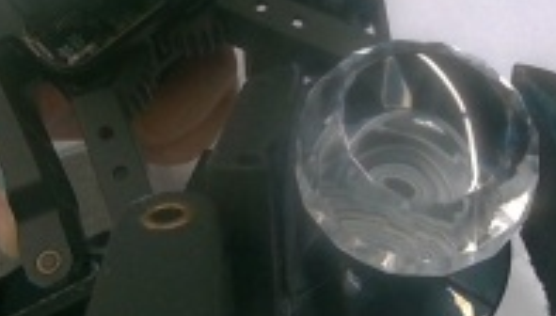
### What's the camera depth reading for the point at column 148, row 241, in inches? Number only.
2.8

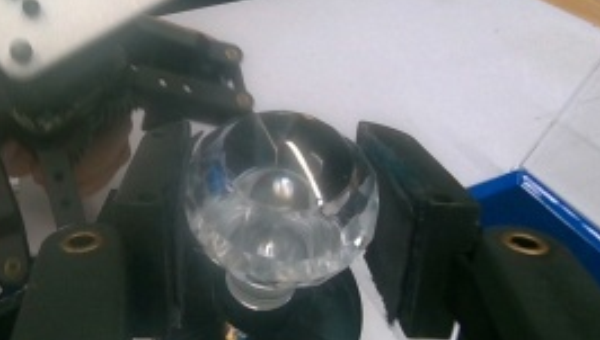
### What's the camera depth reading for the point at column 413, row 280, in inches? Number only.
3.3

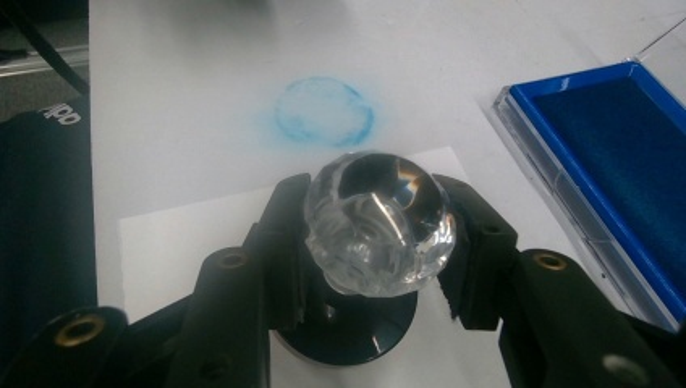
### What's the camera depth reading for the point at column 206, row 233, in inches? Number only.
5.5

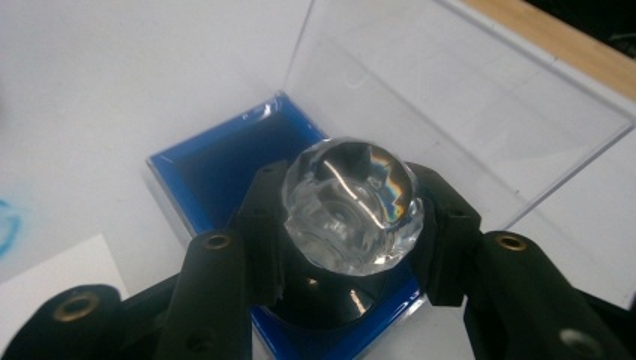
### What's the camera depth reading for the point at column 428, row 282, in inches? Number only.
3.4

